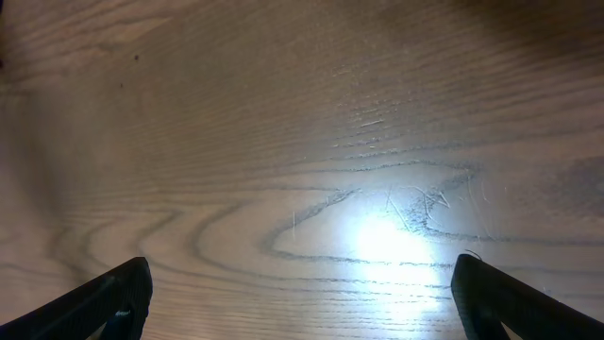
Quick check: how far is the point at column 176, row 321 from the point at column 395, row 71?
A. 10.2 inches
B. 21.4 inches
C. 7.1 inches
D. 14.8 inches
D. 14.8 inches
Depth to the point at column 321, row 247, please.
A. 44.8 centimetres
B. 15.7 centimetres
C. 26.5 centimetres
C. 26.5 centimetres
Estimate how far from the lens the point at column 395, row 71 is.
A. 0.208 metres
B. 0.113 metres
A. 0.208 metres
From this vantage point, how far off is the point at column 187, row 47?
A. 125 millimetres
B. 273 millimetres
B. 273 millimetres
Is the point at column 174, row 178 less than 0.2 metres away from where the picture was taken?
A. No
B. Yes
A. No
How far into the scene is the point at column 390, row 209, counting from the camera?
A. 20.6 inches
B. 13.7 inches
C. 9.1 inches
C. 9.1 inches
